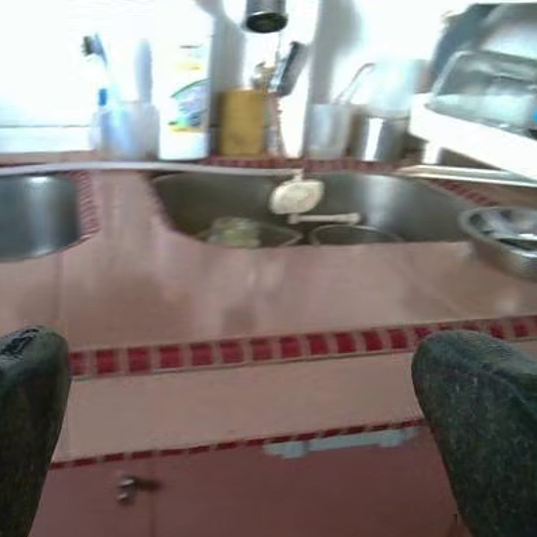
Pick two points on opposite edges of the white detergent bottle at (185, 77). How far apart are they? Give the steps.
Physical size ≈ 7.5 cm
Opposite edges: (152, 76), (208, 78)
Size in the image = sqrt((208 - 152)^2 + (78 - 76)^2) = 56 px
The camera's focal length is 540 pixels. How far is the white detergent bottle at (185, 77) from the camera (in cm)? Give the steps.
Distance = focal length * physical size / size in the image = 540 * 7.5 / 56 = 72.3 cm
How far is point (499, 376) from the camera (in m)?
0.075
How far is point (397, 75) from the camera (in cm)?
80.3
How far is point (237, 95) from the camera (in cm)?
79.0
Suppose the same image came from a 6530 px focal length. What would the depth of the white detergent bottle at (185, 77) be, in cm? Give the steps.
Distance = focal length * physical size / size in the image = 6530 * 7.5 / 56 = 874.6 cm
